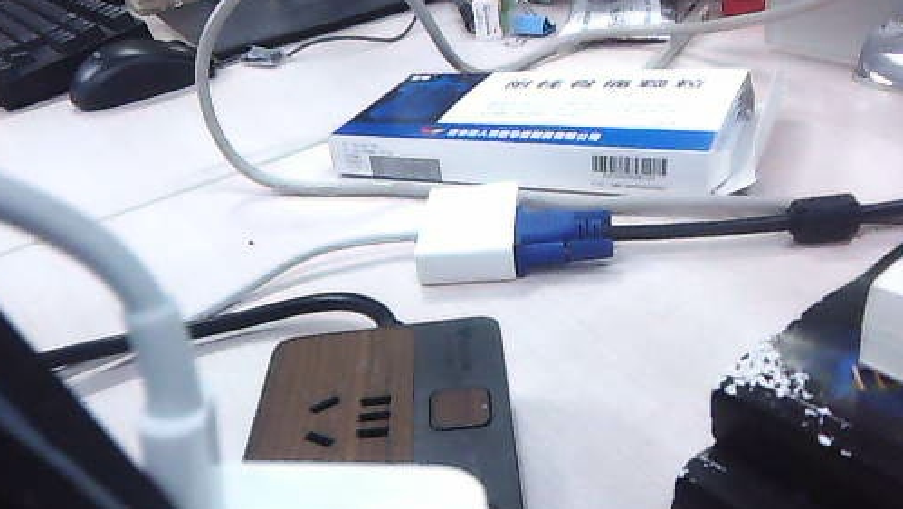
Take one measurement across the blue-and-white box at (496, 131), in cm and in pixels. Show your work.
Physical span ≈ 20.0 cm
Endpoints: (337, 131), (753, 131)
Apparent span = 753 - 337 = 416 px
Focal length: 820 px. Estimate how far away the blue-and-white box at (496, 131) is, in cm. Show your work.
Depth = focal length * physical span / apparent span = 820 * 20.0 / 416 = 39.4 cm
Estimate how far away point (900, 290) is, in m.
0.164
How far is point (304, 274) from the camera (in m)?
0.359
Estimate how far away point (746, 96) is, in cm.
39.2
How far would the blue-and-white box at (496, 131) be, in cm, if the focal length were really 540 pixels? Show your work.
Depth = focal length * physical span / apparent span = 540 * 20.0 / 416 = 26.0 cm
